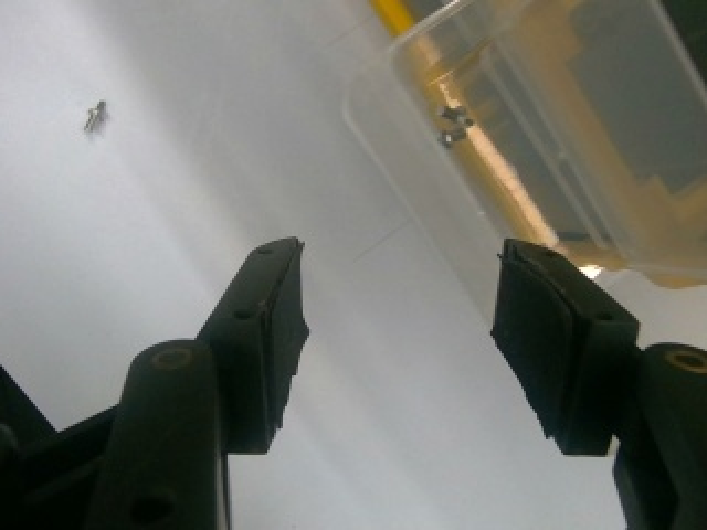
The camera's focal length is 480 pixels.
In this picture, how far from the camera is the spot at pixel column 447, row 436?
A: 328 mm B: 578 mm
A

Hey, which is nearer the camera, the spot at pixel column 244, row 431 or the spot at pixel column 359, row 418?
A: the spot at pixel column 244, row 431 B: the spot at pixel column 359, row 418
A

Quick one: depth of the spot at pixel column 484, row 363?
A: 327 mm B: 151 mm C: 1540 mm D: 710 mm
A

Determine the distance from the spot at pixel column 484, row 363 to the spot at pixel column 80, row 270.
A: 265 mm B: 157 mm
A

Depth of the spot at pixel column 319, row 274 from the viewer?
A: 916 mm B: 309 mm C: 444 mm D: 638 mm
B

